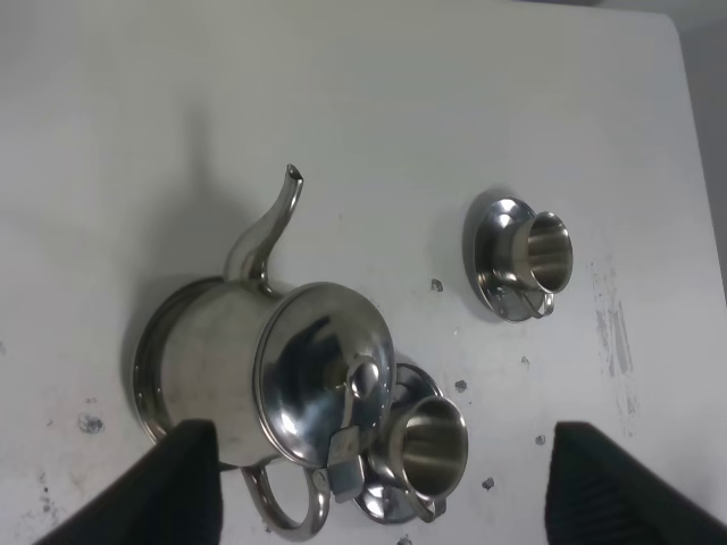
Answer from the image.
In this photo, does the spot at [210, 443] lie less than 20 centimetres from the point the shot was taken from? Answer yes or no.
Yes
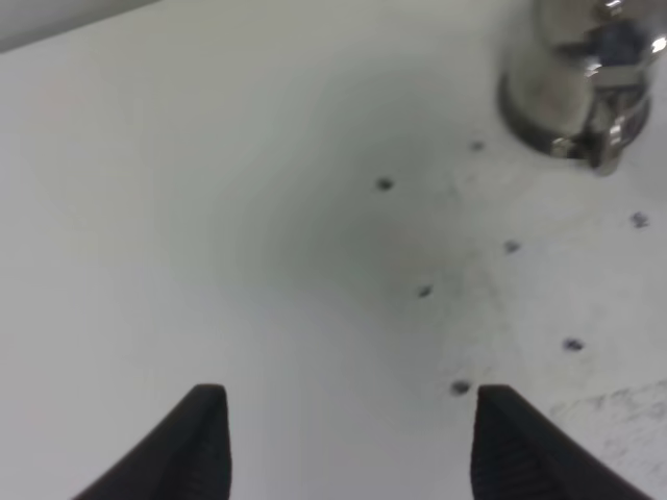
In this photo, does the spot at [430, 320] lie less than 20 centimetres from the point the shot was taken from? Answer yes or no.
No
